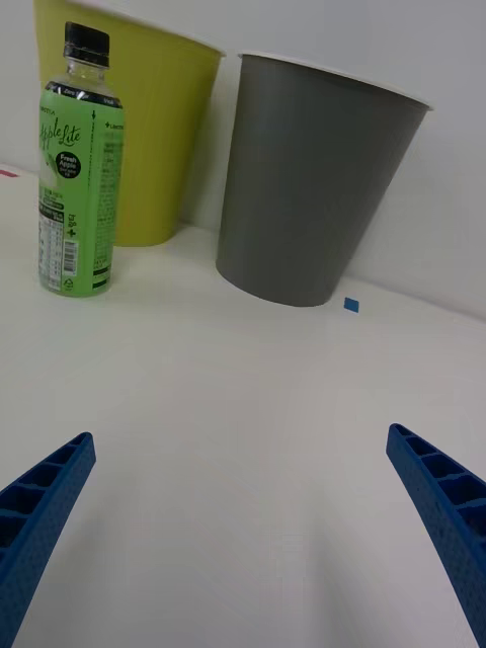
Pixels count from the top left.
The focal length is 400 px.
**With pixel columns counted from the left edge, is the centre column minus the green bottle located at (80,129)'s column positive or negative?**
positive

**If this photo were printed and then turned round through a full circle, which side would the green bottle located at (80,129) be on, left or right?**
left

